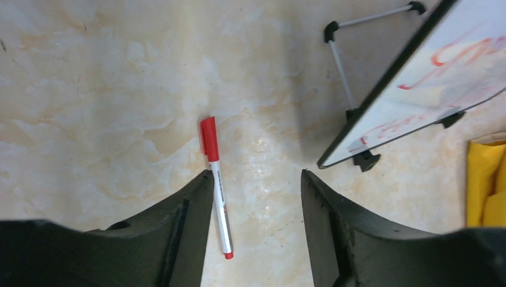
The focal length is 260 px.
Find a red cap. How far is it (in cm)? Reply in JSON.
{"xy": [207, 125], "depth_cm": 23.9}
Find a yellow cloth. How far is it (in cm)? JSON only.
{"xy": [487, 146], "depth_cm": 37.4}
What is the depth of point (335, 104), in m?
0.302
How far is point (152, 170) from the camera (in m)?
0.233
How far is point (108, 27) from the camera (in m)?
0.214
